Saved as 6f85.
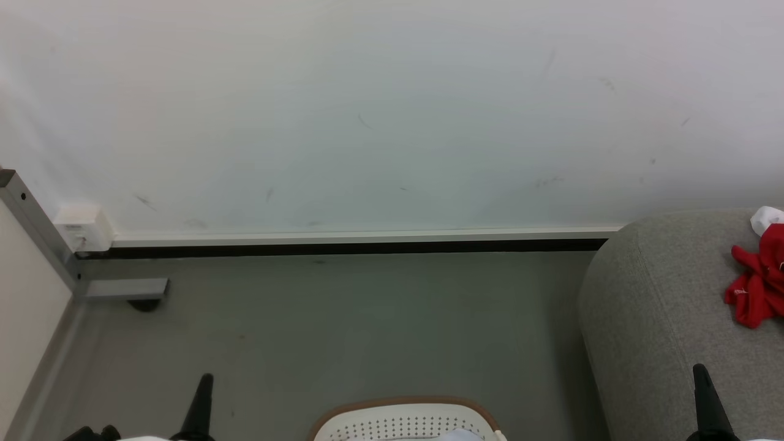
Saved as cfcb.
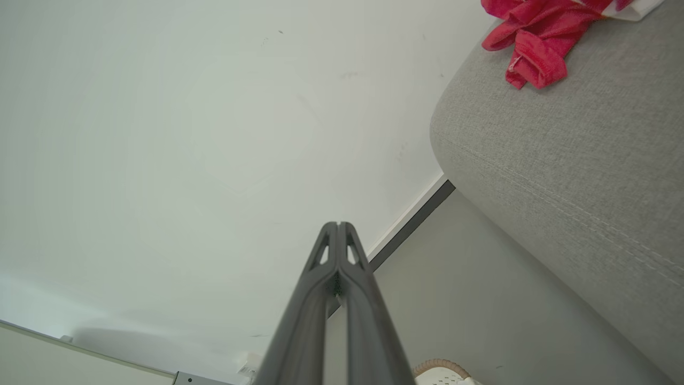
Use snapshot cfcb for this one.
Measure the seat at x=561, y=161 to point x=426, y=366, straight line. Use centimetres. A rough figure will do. 36cm
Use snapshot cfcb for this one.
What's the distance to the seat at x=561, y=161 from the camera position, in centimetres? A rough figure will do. 20cm
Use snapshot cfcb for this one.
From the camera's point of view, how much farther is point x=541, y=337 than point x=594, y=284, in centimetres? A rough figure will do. 23cm
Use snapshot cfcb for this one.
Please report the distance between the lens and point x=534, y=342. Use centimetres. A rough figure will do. 43cm
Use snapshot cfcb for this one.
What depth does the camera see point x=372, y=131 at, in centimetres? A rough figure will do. 65cm
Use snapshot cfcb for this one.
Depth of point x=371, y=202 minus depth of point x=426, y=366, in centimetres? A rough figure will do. 34cm
